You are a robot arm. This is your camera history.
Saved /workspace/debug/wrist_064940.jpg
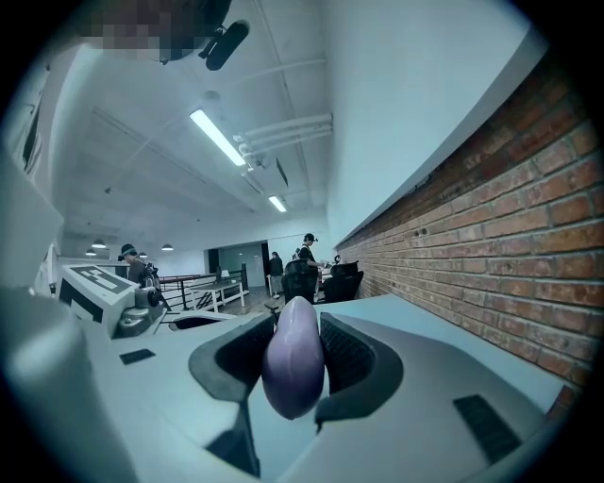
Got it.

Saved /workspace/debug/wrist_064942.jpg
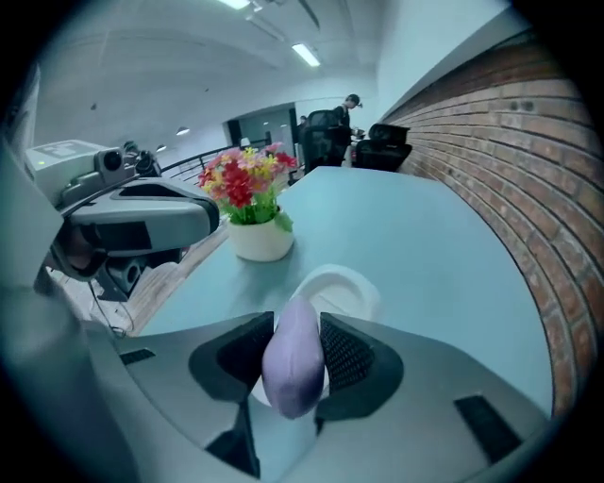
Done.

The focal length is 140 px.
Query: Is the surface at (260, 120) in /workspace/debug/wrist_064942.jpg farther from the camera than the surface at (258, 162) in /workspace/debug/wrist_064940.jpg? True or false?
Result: true
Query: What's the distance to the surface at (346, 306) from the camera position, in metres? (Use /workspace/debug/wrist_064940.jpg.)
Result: 1.01 m
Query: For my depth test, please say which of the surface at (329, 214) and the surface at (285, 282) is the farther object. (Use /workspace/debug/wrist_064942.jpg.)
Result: the surface at (329, 214)
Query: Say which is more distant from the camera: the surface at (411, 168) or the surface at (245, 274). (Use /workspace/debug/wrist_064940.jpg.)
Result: the surface at (245, 274)
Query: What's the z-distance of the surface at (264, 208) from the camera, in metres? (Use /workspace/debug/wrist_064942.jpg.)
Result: 0.22 m
